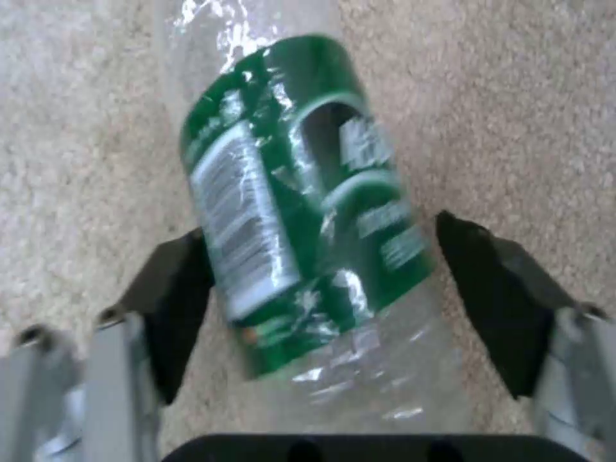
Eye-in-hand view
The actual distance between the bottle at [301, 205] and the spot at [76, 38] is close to one hundred thirty-five millimetres.
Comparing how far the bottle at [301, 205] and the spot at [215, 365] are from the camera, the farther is the spot at [215, 365].
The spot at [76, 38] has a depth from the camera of one hundred forty-four millimetres.
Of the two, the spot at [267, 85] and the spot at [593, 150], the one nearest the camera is the spot at [267, 85].
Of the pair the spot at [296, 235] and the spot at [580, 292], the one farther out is the spot at [580, 292].
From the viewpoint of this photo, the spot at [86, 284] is one hundred thirty-nine millimetres away.
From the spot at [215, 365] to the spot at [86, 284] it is sixty-four millimetres.
